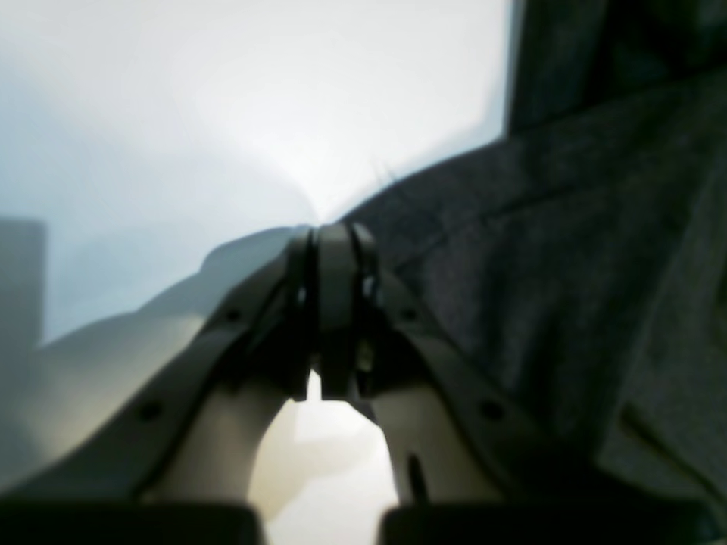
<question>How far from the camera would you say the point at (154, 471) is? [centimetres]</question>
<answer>approximately 5.0 cm</answer>
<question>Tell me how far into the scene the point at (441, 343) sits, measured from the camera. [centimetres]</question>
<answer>approximately 7.8 cm</answer>
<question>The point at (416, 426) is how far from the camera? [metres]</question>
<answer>approximately 0.077 m</answer>
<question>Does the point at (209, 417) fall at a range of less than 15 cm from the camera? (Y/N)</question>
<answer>Y</answer>
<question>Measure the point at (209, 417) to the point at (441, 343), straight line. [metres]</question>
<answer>approximately 0.043 m</answer>
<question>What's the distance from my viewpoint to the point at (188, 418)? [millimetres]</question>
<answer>approximately 58 mm</answer>
